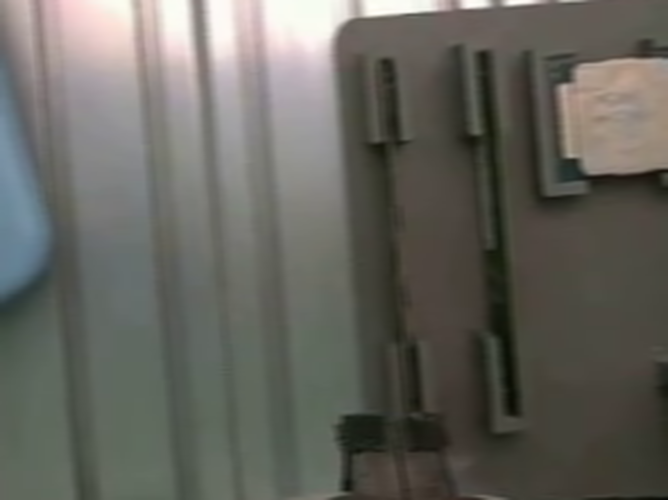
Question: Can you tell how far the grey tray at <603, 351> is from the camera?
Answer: 357 mm

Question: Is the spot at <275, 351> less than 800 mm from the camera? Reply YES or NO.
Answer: YES

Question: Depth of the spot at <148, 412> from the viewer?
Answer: 360 mm

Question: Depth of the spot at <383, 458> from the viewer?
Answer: 137 mm

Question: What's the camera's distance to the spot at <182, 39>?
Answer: 347 mm

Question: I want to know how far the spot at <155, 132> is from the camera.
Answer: 353 mm

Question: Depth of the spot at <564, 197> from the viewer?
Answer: 351 mm

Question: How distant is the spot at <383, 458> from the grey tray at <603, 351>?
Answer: 241 mm

